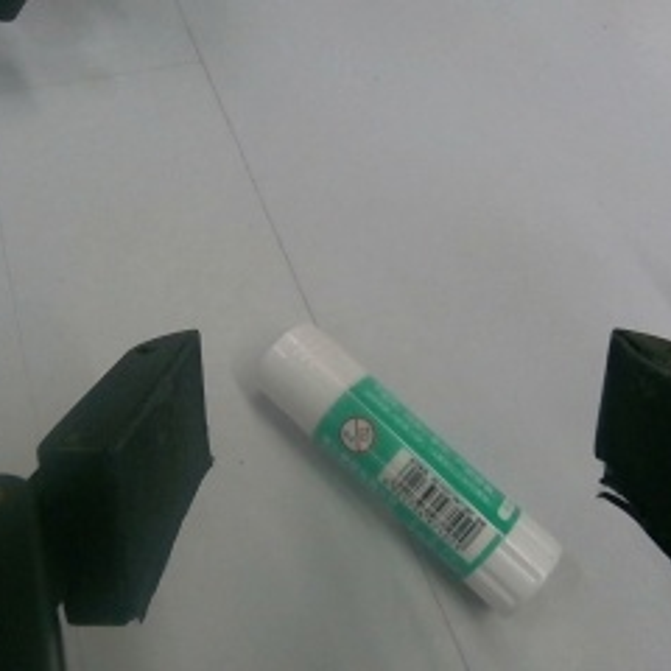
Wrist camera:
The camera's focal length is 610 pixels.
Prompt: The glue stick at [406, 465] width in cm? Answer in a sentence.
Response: From the image, the width of the glue stick at [406, 465] is estimated at 2.3 centimetres.

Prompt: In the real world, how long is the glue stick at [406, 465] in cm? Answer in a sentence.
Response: The true length of the glue stick at [406, 465], not its pixel size, is 9.5 centimetres.

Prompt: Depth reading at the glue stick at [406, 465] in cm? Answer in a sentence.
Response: The camera sees the glue stick at [406, 465] at a depth of 16.2 centimetres.

